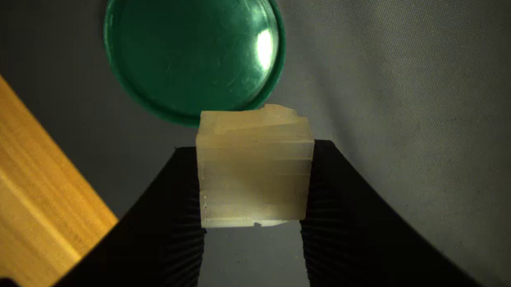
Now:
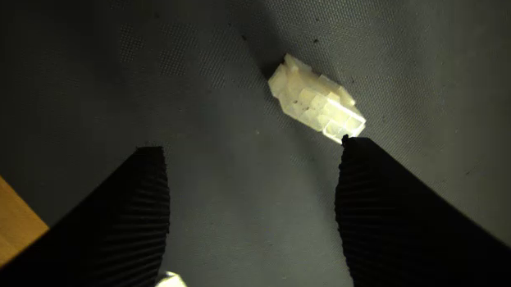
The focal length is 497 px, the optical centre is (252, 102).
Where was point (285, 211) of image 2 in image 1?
out of view
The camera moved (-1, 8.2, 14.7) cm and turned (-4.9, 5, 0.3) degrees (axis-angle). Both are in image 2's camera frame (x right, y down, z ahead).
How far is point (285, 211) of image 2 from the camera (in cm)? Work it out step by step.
Same point in image 1: out of view, so can't triangulate
Estimated depth ≈ 21.0 cm
